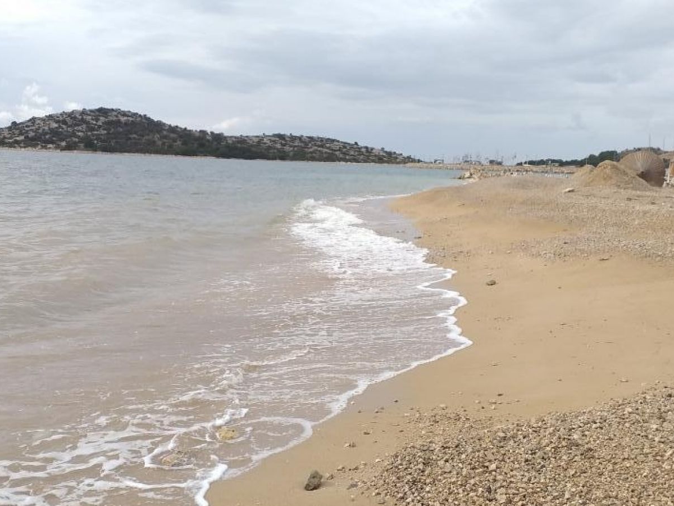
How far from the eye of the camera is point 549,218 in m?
17.2

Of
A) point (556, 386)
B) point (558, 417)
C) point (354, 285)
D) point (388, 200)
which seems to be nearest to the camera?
point (558, 417)

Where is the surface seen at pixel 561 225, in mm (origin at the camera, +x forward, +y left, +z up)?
(16191, -5988, 741)

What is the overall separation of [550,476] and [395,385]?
253cm

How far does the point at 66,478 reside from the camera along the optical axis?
4.19 meters

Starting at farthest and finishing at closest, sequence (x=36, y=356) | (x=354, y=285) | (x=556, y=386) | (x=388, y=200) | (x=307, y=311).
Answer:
(x=388, y=200) → (x=354, y=285) → (x=307, y=311) → (x=36, y=356) → (x=556, y=386)

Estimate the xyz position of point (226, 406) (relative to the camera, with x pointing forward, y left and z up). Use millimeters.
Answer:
(5465, 1004, -1392)

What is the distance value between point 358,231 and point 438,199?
33.5 feet

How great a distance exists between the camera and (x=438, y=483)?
3670 mm

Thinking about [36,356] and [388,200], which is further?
[388,200]

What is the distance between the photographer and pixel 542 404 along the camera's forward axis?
5.19 m

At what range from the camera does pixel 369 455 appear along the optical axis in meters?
4.42

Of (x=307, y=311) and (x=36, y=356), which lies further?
(x=307, y=311)

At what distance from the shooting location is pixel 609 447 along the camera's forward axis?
155 inches

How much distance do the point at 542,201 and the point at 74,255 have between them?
53.7 feet

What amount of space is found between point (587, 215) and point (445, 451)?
14785 mm

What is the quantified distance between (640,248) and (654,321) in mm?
4316

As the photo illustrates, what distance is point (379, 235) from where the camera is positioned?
19.3 metres

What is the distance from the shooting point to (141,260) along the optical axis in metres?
13.2

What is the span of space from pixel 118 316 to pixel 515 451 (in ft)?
20.6

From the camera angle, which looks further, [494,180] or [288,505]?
[494,180]

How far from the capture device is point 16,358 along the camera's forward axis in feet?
21.5

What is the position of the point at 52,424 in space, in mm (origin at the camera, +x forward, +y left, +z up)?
(5002, 2378, -1430)
